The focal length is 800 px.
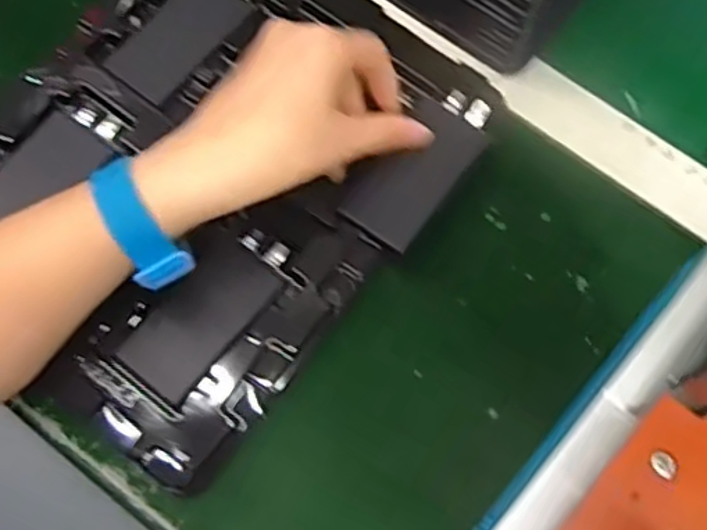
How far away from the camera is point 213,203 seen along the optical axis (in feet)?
1.196

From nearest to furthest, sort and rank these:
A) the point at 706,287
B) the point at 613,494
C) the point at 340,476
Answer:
1. the point at 613,494
2. the point at 706,287
3. the point at 340,476

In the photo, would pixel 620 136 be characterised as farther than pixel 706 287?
Yes

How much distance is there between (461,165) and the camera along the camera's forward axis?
429 millimetres

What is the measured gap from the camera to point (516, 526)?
33.3 centimetres

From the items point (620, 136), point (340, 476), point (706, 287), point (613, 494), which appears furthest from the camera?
point (620, 136)

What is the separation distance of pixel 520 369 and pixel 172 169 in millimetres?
206

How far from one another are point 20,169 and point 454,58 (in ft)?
0.817

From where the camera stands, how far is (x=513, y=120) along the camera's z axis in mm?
450

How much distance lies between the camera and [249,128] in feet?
1.185

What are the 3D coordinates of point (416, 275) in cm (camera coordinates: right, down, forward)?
(3.4, 0.6, 43.8)

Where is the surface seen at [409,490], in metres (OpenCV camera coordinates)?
(0.028, 0.114, 0.408)

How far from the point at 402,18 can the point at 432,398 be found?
21.8 cm

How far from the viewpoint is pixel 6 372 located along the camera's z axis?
371 millimetres

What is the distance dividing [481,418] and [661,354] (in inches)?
3.92

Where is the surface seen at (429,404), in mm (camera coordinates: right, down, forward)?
(40, 73, 420)

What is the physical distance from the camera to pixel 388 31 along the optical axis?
45.5cm

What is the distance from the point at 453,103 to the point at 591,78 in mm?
96

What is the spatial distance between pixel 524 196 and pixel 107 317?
0.233m

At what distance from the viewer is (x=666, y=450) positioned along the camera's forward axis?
300mm

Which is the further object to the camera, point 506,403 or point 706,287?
point 506,403

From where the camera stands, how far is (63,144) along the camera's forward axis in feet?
1.439
